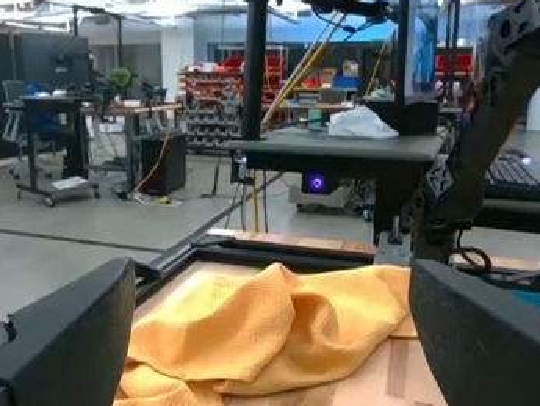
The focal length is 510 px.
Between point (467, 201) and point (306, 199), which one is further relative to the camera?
point (306, 199)

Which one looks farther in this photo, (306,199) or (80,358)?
(306,199)

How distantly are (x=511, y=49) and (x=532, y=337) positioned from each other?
537 millimetres

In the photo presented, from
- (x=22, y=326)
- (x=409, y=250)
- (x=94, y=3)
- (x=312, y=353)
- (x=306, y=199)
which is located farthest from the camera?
(x=94, y=3)

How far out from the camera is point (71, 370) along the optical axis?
72 mm

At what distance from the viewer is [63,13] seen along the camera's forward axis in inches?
204.63

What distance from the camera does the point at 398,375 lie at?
0.525 meters

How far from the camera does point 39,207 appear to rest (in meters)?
3.786

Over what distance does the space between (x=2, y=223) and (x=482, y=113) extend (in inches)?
141.20

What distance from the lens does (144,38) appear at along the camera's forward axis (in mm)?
5153

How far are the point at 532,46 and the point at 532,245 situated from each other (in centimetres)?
56.8

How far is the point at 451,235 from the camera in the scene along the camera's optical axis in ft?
2.369

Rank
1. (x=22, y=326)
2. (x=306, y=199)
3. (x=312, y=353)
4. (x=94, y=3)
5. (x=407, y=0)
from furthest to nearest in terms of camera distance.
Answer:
(x=94, y=3), (x=306, y=199), (x=407, y=0), (x=312, y=353), (x=22, y=326)

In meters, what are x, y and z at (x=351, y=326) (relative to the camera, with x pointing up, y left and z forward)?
(-0.133, -0.086, 0.558)

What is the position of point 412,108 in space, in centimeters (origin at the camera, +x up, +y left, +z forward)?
(22.7, -34.0, 124.8)

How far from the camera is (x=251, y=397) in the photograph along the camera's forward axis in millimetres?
480

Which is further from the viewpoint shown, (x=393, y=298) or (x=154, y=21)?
(x=154, y=21)

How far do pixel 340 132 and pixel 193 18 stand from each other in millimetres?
4330

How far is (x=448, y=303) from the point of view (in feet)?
0.306

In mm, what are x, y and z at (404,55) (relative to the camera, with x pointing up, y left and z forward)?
(346, -312, 1209)

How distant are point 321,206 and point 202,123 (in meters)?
1.505

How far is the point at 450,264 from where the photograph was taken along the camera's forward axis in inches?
28.51

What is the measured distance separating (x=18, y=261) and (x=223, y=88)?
2.435 metres
